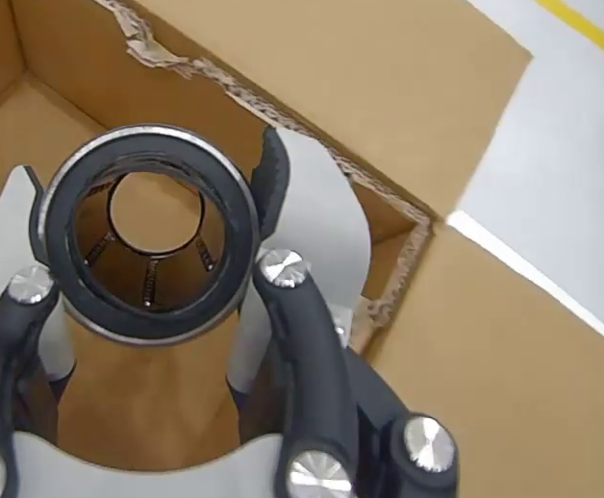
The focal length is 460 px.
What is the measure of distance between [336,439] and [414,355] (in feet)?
0.529

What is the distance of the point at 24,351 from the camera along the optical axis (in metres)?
0.074

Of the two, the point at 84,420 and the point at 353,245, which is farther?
the point at 84,420

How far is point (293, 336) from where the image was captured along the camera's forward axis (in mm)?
80

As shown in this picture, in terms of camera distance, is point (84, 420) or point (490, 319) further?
point (84, 420)

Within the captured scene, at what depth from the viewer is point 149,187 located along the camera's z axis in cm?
34.9

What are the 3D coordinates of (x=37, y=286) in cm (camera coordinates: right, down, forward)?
(-5.1, 0.9, 8.1)

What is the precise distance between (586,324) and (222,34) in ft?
0.754

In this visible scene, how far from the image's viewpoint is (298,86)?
0.232 meters

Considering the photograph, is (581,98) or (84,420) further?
(581,98)

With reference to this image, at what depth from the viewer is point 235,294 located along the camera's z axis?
97mm

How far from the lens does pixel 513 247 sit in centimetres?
130.6

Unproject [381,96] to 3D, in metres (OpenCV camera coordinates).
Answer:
(0.040, -0.078, 0.245)

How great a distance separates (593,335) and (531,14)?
1.712 m

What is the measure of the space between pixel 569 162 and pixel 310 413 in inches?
63.34

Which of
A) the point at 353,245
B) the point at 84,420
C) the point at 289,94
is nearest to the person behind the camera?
the point at 353,245

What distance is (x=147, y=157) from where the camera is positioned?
100mm

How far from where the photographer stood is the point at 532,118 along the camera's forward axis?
1.476 meters

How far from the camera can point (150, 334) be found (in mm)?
98

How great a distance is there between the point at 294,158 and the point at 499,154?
1.402 meters

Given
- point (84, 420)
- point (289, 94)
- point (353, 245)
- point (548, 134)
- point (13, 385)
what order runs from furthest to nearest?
point (548, 134), point (84, 420), point (289, 94), point (353, 245), point (13, 385)

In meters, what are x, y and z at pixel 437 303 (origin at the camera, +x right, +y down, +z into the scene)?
(0.058, 0.024, 0.238)
